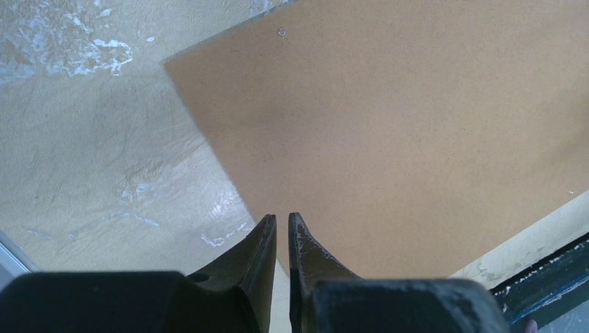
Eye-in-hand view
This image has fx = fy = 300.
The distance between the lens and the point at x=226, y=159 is 8.3 inches.
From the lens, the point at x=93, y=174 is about 7.5 inches away.
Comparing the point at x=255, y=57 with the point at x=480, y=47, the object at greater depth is the point at x=480, y=47.
